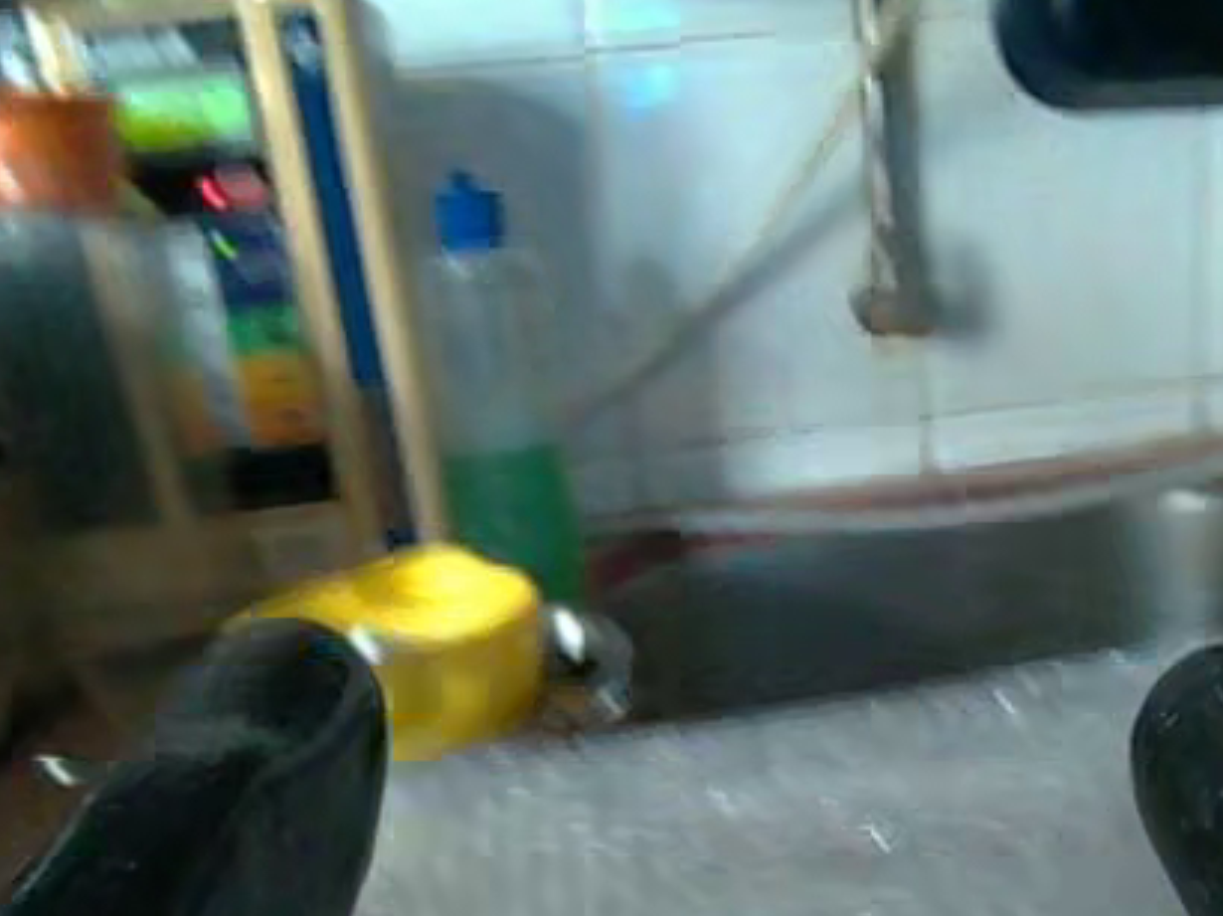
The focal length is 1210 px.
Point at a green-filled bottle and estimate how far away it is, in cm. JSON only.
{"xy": [511, 496], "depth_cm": 57.9}
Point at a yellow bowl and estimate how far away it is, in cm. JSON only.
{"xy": [478, 654], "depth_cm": 40.1}
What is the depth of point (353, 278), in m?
0.547
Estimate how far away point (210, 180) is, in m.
0.529
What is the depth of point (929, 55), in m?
0.720
